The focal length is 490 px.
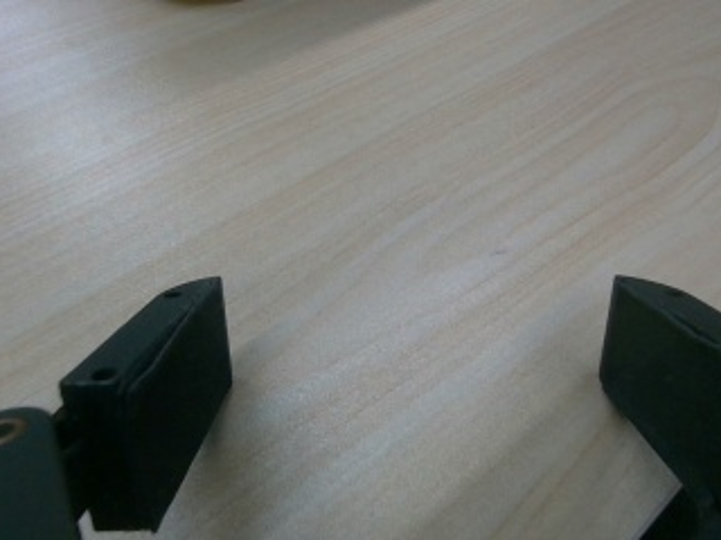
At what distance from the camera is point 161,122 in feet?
0.500

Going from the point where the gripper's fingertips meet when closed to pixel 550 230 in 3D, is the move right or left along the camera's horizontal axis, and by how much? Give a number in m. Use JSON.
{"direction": "right", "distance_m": 0.037}

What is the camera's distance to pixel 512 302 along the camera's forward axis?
11.6cm

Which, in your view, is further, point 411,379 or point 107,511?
point 411,379

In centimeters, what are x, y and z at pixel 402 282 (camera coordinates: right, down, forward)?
(1.0, 0.3, 12.0)

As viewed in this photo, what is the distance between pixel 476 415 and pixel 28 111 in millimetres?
160

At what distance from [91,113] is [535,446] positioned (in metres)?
0.157

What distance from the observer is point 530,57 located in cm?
17.3

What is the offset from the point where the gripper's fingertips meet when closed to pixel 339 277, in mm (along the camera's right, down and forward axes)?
(-19, -6, 7)

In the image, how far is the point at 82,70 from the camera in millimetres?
167

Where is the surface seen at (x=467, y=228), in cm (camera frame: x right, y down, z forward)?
(2.8, -1.1, 12.9)

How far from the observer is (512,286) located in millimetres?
119

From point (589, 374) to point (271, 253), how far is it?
8.0 centimetres

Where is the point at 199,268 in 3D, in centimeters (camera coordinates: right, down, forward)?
(-4.0, 0.0, 12.2)

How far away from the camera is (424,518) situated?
0.091m

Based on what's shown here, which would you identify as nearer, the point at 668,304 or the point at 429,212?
the point at 668,304

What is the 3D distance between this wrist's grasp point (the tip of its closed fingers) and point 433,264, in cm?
1.4

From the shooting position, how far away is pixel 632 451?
0.093m

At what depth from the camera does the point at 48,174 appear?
140 mm

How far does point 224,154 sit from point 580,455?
0.120m

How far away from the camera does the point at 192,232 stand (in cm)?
12.8

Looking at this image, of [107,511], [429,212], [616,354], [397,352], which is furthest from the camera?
[429,212]

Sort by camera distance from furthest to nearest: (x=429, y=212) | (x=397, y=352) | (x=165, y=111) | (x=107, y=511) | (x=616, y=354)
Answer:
(x=165, y=111)
(x=429, y=212)
(x=397, y=352)
(x=616, y=354)
(x=107, y=511)

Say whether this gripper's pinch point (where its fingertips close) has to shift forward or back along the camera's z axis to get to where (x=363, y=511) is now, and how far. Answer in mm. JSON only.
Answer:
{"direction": "back", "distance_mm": 22}

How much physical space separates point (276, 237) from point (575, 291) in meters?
0.076

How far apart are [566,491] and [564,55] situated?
0.492 feet

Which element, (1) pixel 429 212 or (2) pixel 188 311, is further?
(1) pixel 429 212
